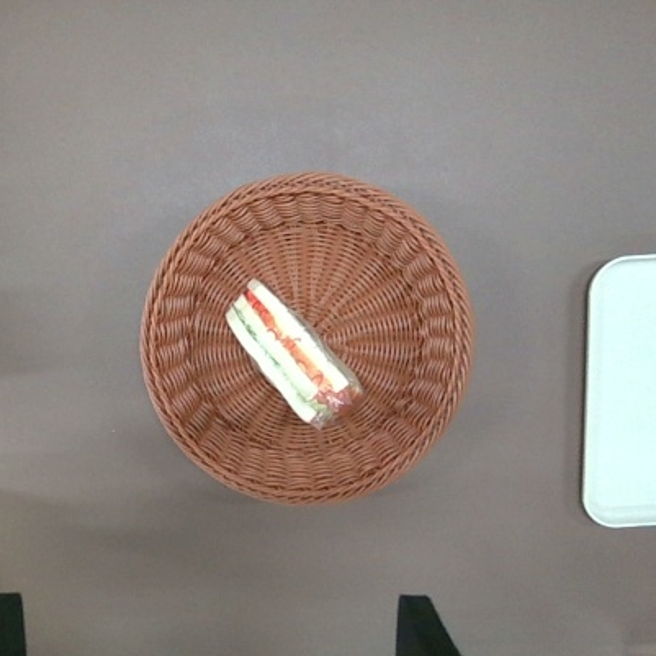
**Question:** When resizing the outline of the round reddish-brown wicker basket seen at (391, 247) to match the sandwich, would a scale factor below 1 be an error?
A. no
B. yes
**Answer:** A

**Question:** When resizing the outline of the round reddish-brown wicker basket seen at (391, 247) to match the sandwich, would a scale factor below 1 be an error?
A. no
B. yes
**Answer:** A

